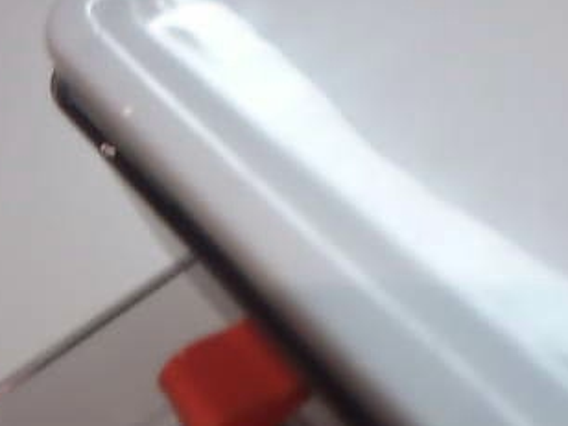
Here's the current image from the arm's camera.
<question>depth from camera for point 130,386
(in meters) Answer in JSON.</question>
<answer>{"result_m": 0.288}</answer>
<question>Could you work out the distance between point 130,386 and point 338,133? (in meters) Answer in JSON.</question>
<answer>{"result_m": 0.204}</answer>
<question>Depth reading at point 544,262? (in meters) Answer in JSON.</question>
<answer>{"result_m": 0.082}</answer>
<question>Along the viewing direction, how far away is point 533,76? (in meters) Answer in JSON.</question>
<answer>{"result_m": 0.102}</answer>
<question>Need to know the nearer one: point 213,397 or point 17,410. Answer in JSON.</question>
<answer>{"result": "point 213,397"}</answer>
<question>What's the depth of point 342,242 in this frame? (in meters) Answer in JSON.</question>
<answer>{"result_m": 0.092}</answer>
